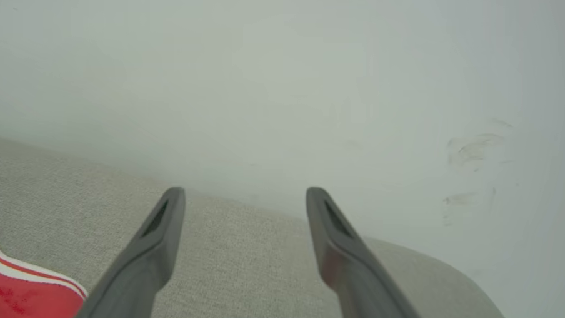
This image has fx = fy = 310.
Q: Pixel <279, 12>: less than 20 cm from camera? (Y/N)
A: N
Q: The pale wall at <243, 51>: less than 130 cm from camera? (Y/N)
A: Y
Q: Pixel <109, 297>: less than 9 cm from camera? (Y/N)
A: Y
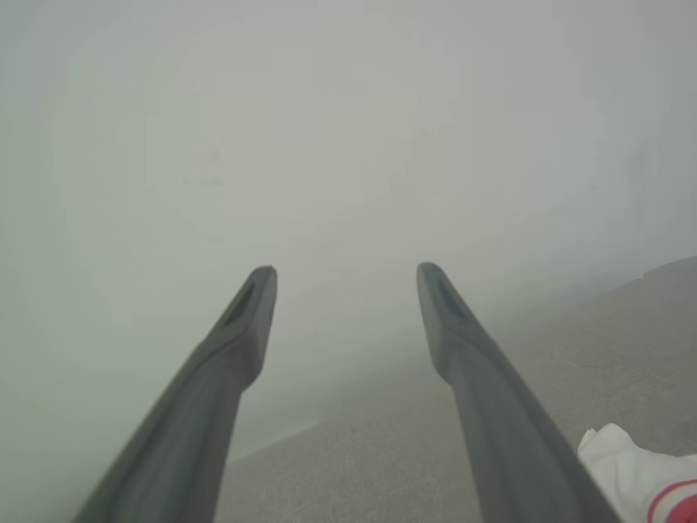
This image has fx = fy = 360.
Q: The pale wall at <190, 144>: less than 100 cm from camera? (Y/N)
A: Y
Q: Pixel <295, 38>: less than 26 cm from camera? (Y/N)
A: N
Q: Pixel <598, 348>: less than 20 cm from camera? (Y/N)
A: N
